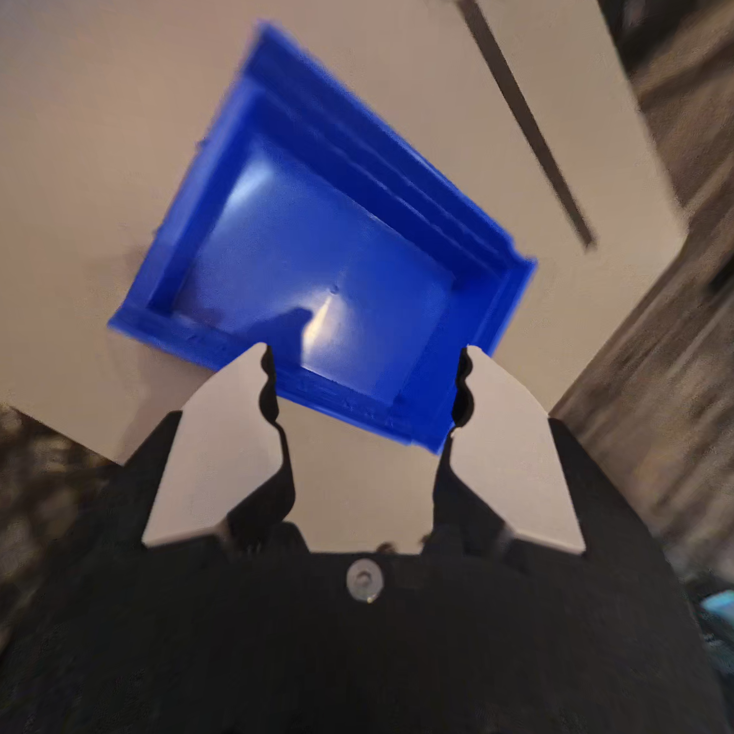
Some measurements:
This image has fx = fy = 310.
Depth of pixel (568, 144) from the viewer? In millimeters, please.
Around 400 millimeters.
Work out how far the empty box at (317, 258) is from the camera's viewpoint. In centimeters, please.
I'd say 32.4 centimeters.
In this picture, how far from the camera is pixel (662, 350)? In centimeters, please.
It's about 169.4 centimeters away.
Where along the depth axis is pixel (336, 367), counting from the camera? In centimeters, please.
About 35.2 centimeters.
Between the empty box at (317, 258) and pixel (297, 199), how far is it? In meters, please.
Close to 0.058 meters.
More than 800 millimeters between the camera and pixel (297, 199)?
No.
